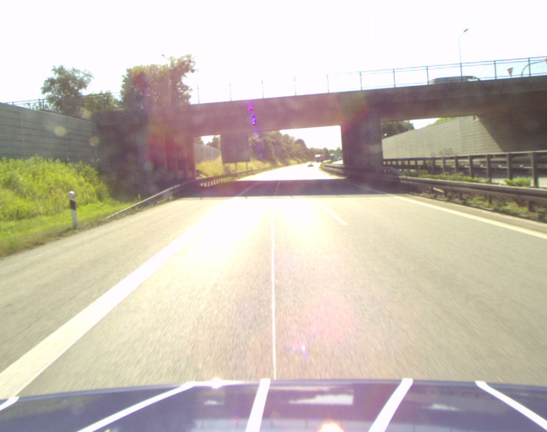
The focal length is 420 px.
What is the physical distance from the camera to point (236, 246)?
859 cm

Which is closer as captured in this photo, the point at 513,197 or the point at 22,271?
the point at 22,271

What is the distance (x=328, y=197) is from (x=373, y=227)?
9.52m

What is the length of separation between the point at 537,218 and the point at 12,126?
20.5m

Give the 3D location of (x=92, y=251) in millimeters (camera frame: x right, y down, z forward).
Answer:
(-3625, 687, 8437)

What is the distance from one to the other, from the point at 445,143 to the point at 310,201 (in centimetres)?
4826

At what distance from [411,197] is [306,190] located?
7537 millimetres

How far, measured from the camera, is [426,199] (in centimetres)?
1753

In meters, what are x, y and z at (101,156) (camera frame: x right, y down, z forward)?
(-11.59, -4.10, 27.74)

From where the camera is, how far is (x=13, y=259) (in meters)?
7.88

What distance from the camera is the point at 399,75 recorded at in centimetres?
2626

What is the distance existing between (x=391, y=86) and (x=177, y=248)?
2220 cm

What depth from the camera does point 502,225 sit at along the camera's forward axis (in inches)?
415

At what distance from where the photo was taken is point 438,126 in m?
61.0

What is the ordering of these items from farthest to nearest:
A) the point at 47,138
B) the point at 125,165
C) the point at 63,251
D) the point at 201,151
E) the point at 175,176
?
the point at 201,151, the point at 175,176, the point at 125,165, the point at 47,138, the point at 63,251

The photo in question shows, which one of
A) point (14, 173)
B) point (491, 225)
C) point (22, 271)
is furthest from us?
point (14, 173)

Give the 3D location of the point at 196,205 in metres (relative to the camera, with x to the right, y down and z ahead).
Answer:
(-3.22, -0.48, 17.38)

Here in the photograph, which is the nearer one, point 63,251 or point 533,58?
point 63,251

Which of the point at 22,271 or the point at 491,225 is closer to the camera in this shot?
the point at 22,271

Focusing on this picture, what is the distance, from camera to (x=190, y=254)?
809cm

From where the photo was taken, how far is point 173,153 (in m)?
36.8

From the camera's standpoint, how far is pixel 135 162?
111 feet

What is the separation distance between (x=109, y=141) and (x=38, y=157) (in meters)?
8.90
